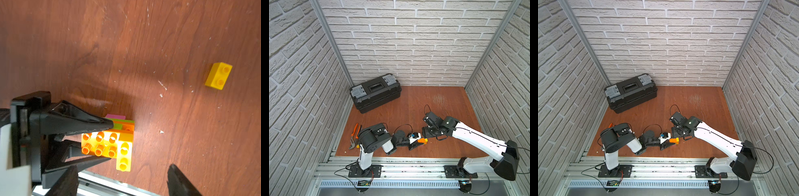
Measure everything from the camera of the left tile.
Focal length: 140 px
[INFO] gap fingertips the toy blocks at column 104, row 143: 74 millimeters.
